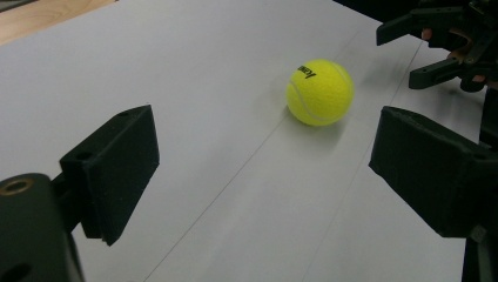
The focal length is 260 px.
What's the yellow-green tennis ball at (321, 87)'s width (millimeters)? ~62 mm
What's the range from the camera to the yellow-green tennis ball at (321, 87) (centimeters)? ~23.2 cm
